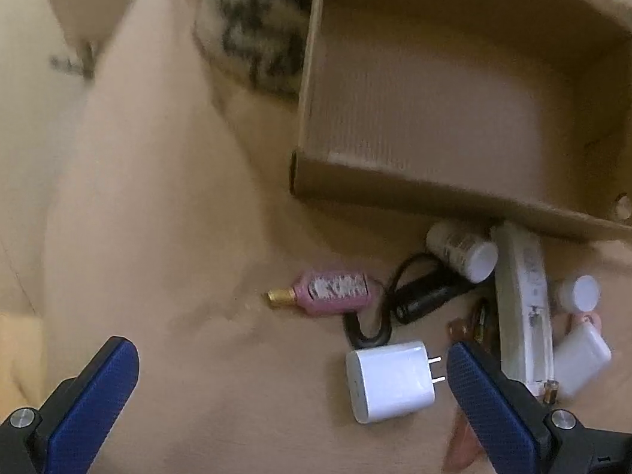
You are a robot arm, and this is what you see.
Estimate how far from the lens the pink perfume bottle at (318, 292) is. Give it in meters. 0.222 meters
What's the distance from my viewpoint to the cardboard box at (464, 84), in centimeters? 27.6 centimeters
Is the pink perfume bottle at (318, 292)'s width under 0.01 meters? No
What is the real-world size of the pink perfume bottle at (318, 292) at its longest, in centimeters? 6.5 centimeters
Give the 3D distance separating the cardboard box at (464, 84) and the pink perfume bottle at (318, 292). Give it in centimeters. 21.7 centimeters
